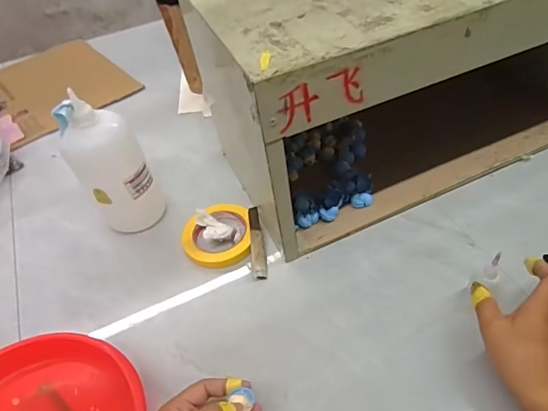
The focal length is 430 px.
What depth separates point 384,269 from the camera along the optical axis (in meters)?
0.558

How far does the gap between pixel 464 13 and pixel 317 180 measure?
0.315m

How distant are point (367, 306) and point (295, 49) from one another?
0.315 metres

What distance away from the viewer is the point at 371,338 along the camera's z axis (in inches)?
19.57

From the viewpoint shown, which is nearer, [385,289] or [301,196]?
[385,289]

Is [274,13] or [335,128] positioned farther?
[335,128]

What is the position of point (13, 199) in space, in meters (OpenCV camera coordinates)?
(-0.430, -0.006, 0.753)

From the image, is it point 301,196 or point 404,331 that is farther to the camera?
point 301,196

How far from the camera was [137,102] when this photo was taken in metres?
0.905

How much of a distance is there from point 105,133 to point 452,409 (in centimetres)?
53.4

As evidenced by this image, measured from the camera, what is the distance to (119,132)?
0.592 meters

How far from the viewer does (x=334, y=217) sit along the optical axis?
61.1 cm

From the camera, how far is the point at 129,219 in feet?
2.228

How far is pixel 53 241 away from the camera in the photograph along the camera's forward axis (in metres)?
0.684

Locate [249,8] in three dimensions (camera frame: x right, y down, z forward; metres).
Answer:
(-0.025, -0.218, 0.496)

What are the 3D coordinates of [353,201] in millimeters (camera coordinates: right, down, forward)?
(121, -5, 625)

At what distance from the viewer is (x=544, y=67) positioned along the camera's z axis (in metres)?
0.636

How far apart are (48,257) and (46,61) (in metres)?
0.591

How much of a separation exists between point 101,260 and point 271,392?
0.337m

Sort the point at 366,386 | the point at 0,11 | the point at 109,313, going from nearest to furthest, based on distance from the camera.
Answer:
the point at 366,386 → the point at 109,313 → the point at 0,11

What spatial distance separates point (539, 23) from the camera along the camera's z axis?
1.588 ft

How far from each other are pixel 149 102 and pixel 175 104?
54 mm

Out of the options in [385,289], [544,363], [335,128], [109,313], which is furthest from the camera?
[335,128]
